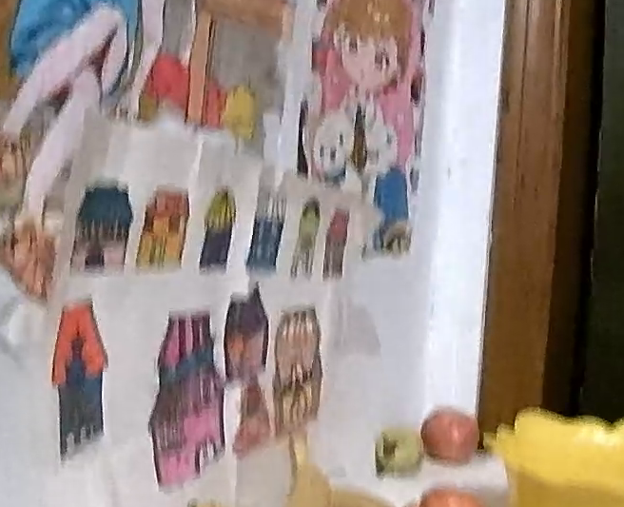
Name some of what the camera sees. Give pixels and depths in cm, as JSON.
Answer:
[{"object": "red fruit", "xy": [450, 434], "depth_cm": 74.9}, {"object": "small green fruit", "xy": [399, 450], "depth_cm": 70.4}]

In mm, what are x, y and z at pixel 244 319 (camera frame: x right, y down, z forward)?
(-48, 46, 506)

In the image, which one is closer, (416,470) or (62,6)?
(62,6)

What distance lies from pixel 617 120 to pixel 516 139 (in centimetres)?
27.3

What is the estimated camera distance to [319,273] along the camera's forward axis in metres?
0.603

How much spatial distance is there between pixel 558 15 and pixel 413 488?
22.89 inches

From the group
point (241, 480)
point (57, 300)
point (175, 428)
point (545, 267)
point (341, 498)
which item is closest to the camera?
point (57, 300)

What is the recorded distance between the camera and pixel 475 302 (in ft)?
2.726

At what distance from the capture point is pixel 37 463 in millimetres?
341

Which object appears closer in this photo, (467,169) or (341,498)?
(341,498)

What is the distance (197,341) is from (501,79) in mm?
544

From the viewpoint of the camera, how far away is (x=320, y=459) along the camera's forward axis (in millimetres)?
608

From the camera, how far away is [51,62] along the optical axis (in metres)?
0.343

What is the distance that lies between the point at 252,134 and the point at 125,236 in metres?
0.144

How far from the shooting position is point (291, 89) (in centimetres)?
54.6

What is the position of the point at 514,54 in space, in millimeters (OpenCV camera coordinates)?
(230, -251, 815)

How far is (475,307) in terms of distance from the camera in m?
0.831

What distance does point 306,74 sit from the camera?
566 mm
